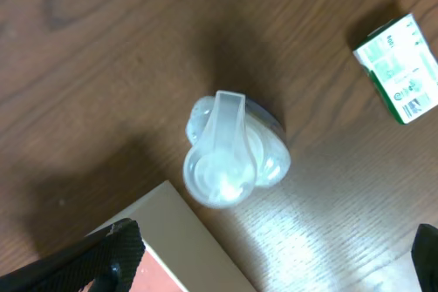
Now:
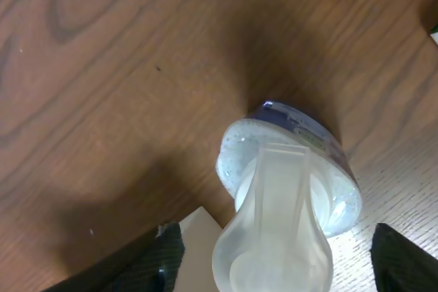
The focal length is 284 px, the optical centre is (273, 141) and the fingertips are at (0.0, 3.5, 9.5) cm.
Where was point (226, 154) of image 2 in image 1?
[194, 119]
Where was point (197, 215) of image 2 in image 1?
[162, 187]
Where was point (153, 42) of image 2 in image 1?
[136, 38]
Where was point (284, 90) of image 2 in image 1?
[243, 85]
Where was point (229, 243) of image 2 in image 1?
[194, 155]
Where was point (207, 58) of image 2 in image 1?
[181, 56]
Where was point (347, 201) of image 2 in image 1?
[278, 157]
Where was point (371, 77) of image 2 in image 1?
[310, 80]
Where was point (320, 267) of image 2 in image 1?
[251, 170]
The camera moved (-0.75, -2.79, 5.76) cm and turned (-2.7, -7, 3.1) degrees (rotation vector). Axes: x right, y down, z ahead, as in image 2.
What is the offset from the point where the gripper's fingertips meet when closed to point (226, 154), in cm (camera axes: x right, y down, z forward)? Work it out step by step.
Same point in image 1: (194, 119)
Lens distortion: small
Without the rotation = (194, 119) rotated by (2.7, 7, -3.1) degrees = (229, 110)
Parallax in y = 110 - 154 = -44 px
Pixels from centre = 110 - 141 = -31 px
Depth = (focal length · move down - pixels from centre · move ahead) / parallax = (284 · (-2.79) - (-31) · 5.76) / (-44) = (-792.36 - (-178.56)) / (-44) = -613.8 / (-44) = 13.9 cm
Right of the camera = (x - centre x) · depth / focal length = (226 - 273) · 13.9 / 284 = -2.3 cm
Down from the camera = (y - centre y) · depth / focal length = (154 - 141) · 13.9 / 284 = 0.6 cm
From the fingertips = (right, down, depth) - fingertips = (-2.3, 0.6, 13.9) - (0.0, 3.5, 9.5) = (-2.3, -2.9, 4.4) cm
Between the fingers? no
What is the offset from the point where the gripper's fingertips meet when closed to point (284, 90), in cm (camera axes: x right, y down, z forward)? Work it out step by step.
Same point in image 1: (243, 85)
Lens distortion: small
Without the rotation = (243, 85) rotated by (2.7, 7, -3.1) degrees = (274, 72)
Parallax in y = 72 - 90 = -18 px
Pixels from centre = 72 - 141 = -69 px
Depth = (focal length · move down - pixels from centre · move ahead) / parallax = (284 · (-2.79) - (-69) · 5.76) / (-18) = (-792.36 - (-397.44)) / (-18) = -394.92 / (-18) = 21.9 cm
Right of the camera = (x - centre x) · depth / focal length = (284 - 273) · 21.9 / 284 = 0.8 cm
Down from the camera = (y - centre y) · depth / focal length = (90 - 141) · 21.9 / 284 = -3.9 cm
From the fingertips = (right, down, depth) - fingertips = (0.8, -3.9, 21.9) - (0.0, 3.5, 9.5) = (0.8, -7.4, 12.4) cm
Between the fingers? no
